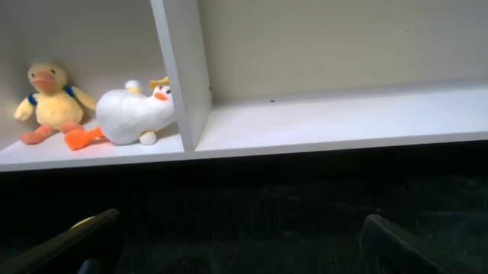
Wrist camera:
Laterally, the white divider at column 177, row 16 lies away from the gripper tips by 8.1 centimeters to the left.
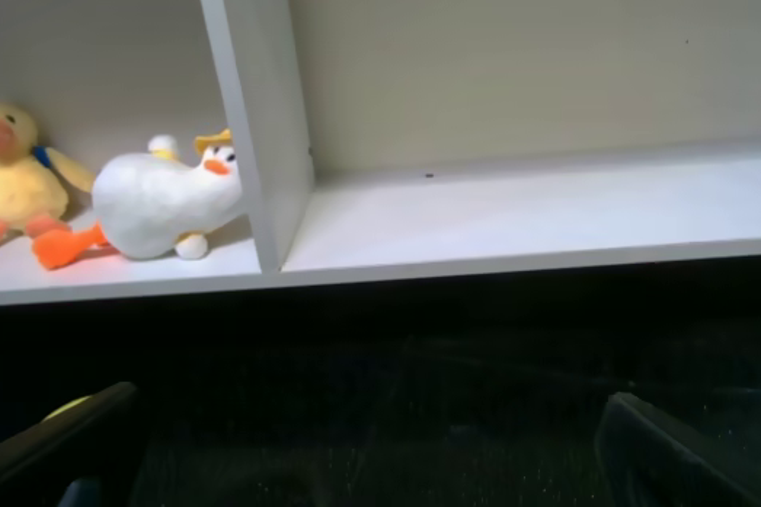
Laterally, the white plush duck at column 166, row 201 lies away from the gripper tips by 14.5 centimeters to the left.
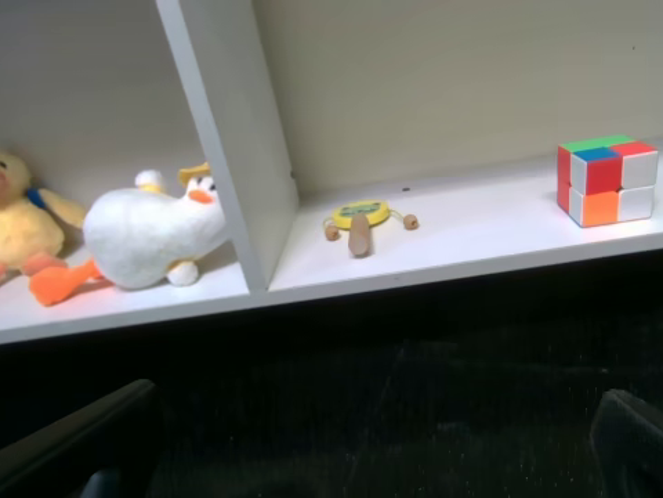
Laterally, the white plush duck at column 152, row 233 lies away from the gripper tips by 16.6 centimeters to the left.
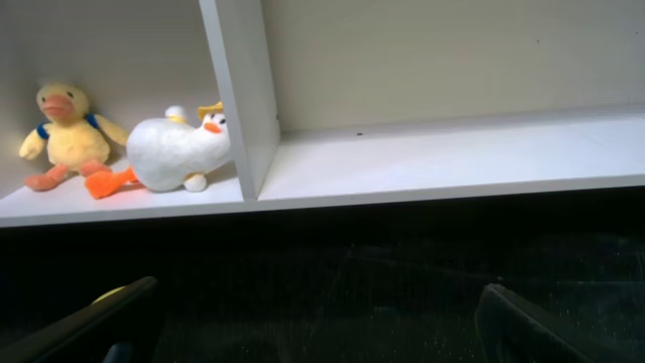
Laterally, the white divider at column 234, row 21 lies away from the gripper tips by 8.1 centimeters to the left.
